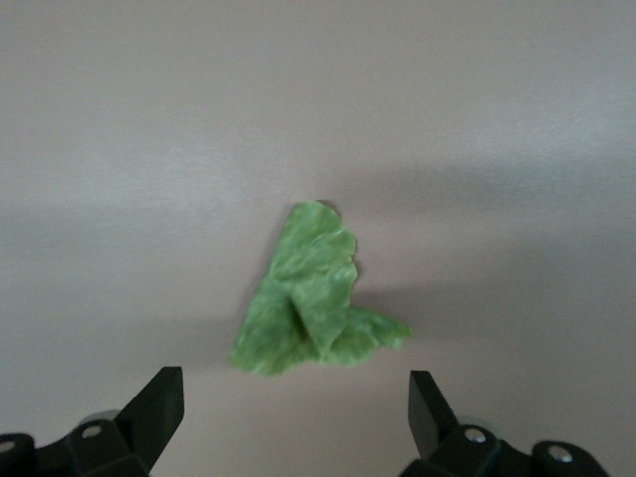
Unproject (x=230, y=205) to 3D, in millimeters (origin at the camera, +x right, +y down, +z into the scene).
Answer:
(-59, -24, 251)

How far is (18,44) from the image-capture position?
241 millimetres

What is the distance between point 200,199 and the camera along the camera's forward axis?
0.250 meters

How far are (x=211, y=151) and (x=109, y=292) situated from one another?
11.8 cm

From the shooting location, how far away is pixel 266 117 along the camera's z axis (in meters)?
0.243

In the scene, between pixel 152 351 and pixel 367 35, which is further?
pixel 152 351

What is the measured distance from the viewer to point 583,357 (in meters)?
0.257

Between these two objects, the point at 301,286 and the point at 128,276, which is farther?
the point at 128,276

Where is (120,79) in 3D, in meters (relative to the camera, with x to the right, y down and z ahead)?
(-0.127, -0.104, 0.242)

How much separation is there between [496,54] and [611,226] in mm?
133

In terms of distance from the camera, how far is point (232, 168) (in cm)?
24.8

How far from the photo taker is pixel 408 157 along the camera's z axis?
24.4 centimetres

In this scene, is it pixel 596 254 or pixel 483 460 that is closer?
pixel 483 460

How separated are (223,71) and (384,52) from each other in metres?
0.101

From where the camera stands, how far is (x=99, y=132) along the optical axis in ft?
0.808

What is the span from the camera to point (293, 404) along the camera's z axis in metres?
0.267

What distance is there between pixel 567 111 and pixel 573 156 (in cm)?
2.8
